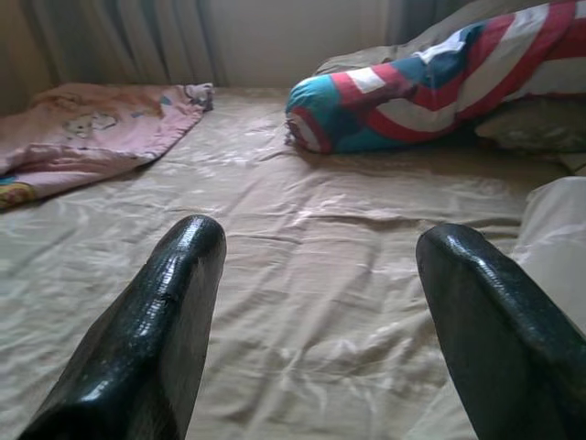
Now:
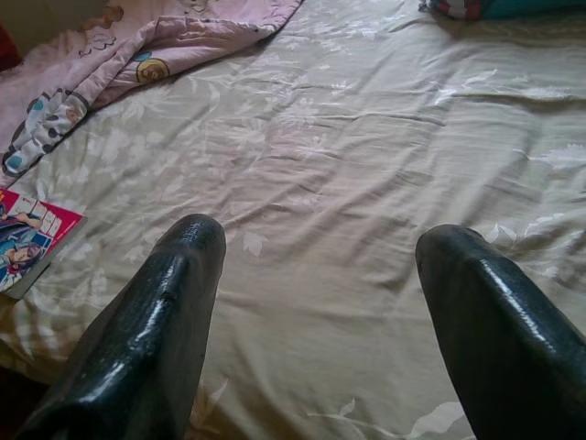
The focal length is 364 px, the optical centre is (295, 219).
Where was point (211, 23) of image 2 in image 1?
[88, 151]
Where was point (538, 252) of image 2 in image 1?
[378, 364]
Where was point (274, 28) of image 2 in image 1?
[153, 156]
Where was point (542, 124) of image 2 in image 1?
[381, 240]
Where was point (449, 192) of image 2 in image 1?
[300, 309]
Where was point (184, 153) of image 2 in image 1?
[34, 282]
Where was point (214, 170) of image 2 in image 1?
[65, 299]
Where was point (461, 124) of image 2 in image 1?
[315, 242]
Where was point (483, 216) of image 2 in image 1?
[330, 332]
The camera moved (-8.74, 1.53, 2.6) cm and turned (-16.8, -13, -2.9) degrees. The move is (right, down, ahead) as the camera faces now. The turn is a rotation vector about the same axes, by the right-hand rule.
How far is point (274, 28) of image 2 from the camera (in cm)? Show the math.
Same point in image 1: (153, 156)
Lens distortion: small
Corrected for the turn = (153, 156) rotated by (16.8, 13, 2.9) degrees = (239, 39)
Shift in x = 239 - 274 = -35 px
Pixels from centre = 239 - 295 = -56 px
Depth = (focal length * move right - pixels from centre * move ahead) / shift = (364 * (-8.74) - (-56) * 2.6) / (-35) = (-3181.36 - (-145.6)) / (-35) = -3035.76 / (-35) = 86.7 cm
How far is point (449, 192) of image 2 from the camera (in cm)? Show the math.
Same point in image 1: (300, 309)
Lens distortion: small
Corrected for the turn = (300, 309) rotated by (16.8, 13, 2.9) degrees = (382, 203)
Shift in x = 382 - 449 = -67 px
Pixels from centre = 382 - 295 = 87 px
Depth = (focal length * move right - pixels from centre * move ahead) / shift = (364 * (-8.74) - 87 * 2.6) / (-67) = (-3181.36 - 226.2) / (-67) = -3407.56 / (-67) = 50.9 cm
